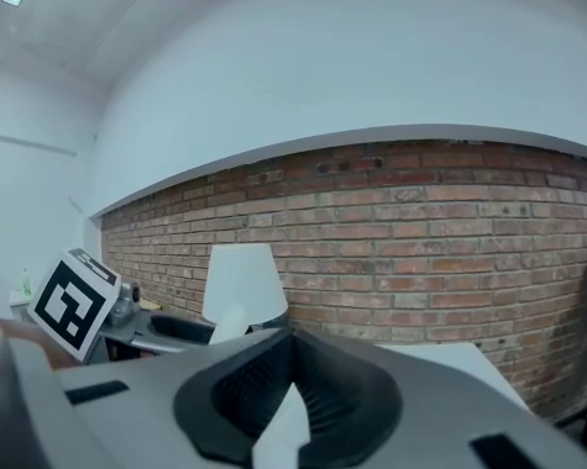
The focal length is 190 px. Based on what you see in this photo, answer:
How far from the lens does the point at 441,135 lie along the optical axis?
1.411ft

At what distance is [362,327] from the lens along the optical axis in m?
0.562

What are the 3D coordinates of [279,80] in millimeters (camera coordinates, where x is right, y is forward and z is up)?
(-53, 557, 543)

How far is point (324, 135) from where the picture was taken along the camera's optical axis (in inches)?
19.68

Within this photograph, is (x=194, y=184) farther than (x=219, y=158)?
Yes

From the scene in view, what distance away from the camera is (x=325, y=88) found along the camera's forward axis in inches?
19.60

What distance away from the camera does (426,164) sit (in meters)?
0.506

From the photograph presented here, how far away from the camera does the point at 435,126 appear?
0.395 metres

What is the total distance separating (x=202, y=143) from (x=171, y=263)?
0.654 metres

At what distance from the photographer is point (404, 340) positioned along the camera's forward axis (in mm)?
507

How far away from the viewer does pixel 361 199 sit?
58.4cm

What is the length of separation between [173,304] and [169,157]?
769 mm

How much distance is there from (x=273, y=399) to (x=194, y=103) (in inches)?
40.88

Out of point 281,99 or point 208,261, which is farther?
point 208,261

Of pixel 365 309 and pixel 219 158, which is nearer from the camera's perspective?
pixel 365 309

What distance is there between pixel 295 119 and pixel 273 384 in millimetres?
625

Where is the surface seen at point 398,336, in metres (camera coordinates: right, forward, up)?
(0.345, 0.516, -0.337)

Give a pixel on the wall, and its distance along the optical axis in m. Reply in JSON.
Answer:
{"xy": [431, 235], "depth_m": 0.497}
